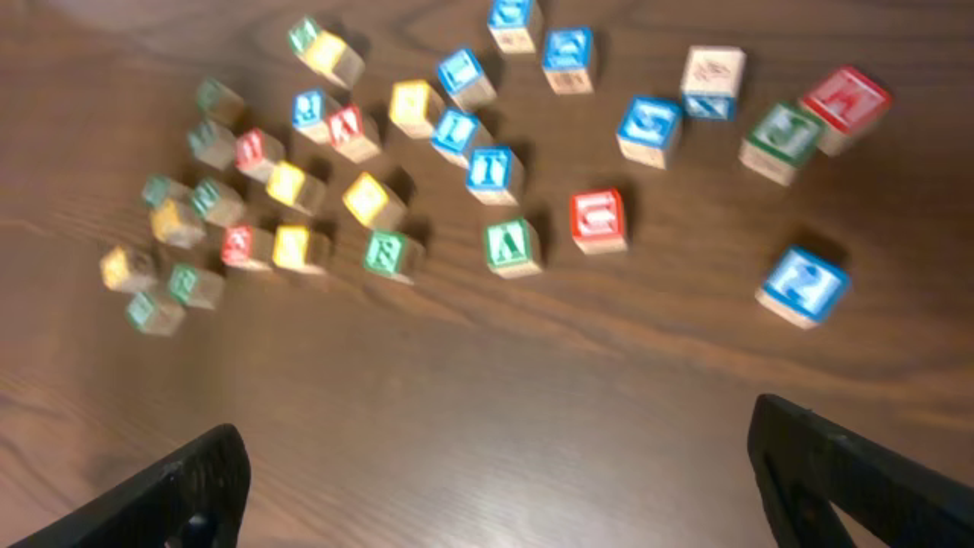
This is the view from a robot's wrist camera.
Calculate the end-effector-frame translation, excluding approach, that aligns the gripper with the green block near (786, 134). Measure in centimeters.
right by 17.0 centimetres; up by 2.7 centimetres
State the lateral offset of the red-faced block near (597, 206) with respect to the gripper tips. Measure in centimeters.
right by 7.0 centimetres
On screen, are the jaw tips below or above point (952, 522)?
above
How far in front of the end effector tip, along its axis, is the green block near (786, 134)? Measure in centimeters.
21.2 centimetres
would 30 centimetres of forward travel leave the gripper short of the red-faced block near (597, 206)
no
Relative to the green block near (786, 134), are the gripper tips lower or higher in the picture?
lower
